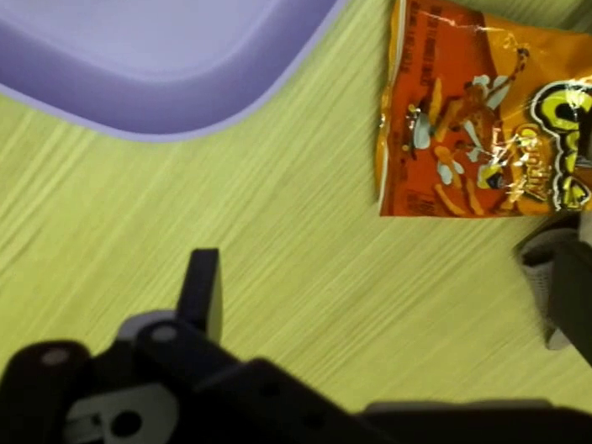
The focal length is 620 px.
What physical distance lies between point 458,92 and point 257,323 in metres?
0.19

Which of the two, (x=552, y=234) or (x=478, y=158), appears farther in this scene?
(x=552, y=234)

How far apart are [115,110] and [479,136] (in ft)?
0.57

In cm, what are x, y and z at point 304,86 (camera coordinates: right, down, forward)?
(0.4, -6.6, 29.7)

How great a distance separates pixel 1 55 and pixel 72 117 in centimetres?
3.8

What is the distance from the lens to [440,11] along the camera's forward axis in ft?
0.90

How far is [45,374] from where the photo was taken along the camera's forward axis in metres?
0.10

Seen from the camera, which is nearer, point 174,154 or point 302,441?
point 302,441

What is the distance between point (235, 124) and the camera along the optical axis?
0.922 ft

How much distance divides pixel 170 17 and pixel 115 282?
16.3 centimetres

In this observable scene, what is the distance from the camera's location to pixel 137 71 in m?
0.28

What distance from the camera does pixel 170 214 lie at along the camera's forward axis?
33.3 centimetres

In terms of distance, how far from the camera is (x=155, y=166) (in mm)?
312

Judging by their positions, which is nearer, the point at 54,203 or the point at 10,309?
the point at 54,203

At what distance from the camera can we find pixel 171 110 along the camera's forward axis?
0.28 meters

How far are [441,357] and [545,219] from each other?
4.91 inches

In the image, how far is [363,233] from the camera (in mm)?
359

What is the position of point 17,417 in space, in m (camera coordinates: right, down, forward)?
(-0.042, 0.030, 0.093)

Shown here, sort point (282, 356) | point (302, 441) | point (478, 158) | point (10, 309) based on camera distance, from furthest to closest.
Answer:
point (282, 356) → point (10, 309) → point (478, 158) → point (302, 441)

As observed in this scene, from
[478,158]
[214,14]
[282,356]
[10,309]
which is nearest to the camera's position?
[214,14]

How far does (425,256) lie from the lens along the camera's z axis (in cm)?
37.6

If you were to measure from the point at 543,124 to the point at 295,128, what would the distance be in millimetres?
118

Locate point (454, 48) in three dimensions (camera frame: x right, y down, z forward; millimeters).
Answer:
(72, -79, 282)
